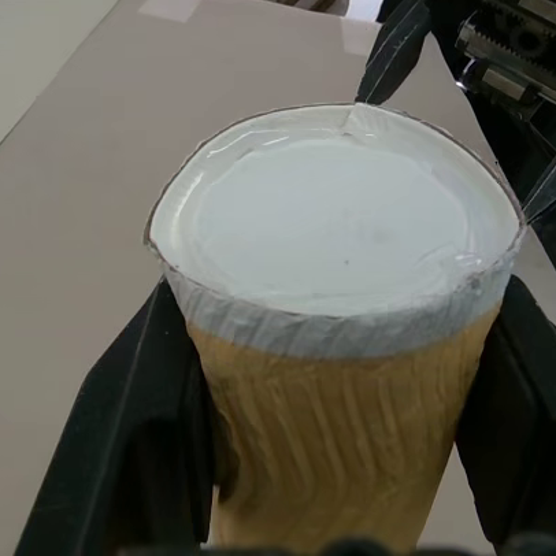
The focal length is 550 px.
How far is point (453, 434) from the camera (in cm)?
7.5
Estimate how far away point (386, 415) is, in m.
0.062
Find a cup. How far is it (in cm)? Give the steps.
Position in the image: (334, 241)
Endpoints: (170, 282), (470, 382)
Size in pixels = √((470 − 170)² + (382 − 282)²) = 316 px
Real size ≈ 4.0 cm
Depth = focal length × real size / size in pixels = 550 × 4.0 / 316 = 7.0 cm
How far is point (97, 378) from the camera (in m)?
0.063
